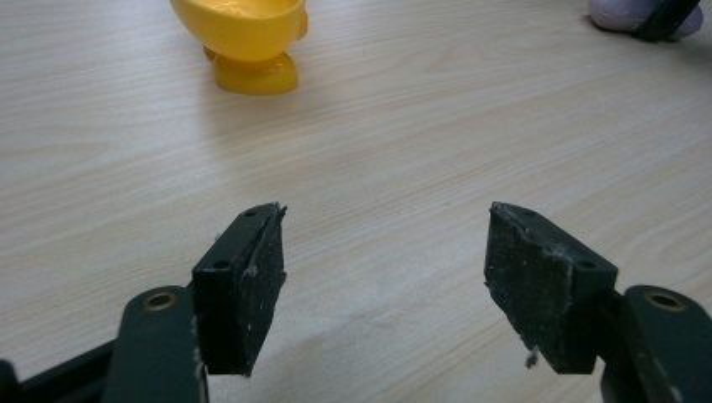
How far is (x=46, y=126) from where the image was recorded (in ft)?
0.602

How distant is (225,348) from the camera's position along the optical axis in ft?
0.226

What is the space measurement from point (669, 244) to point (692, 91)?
201 millimetres

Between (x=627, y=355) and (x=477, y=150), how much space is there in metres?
0.165

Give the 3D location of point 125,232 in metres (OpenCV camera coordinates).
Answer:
(-0.095, 0.013, 0.149)

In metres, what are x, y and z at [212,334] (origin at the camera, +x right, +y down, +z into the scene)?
(-0.027, 0.025, 0.068)

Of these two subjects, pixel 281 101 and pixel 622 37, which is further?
pixel 622 37

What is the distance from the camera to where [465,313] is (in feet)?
0.474

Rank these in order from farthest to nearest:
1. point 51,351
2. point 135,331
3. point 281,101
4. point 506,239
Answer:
point 281,101, point 51,351, point 506,239, point 135,331

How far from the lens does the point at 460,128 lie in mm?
225

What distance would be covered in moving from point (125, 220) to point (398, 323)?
0.397 feet

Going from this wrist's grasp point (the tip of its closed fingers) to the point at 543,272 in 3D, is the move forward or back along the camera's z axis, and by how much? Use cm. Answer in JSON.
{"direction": "back", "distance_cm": 3.7}

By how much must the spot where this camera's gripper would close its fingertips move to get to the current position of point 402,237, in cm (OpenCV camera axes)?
(1.1, 0.9, 5.2)

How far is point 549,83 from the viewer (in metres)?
0.279

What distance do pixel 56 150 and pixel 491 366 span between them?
0.215m

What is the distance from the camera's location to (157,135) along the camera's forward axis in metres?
0.189

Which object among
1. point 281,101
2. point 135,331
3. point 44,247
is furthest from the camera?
point 281,101

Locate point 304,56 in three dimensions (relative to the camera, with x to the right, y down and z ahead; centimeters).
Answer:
(-3.7, -10.4, 26.0)

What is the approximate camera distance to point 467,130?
0.226 meters

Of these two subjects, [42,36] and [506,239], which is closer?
[506,239]

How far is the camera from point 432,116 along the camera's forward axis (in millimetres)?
230

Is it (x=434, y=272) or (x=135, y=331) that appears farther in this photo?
(x=434, y=272)

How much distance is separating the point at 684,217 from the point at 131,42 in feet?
1.155

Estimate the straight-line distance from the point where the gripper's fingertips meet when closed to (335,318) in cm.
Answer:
4.6

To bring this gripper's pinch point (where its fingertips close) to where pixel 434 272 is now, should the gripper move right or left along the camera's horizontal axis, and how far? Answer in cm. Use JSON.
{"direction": "right", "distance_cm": 2.3}

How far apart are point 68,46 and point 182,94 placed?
9.2cm

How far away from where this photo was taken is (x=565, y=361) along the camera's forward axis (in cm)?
7.2
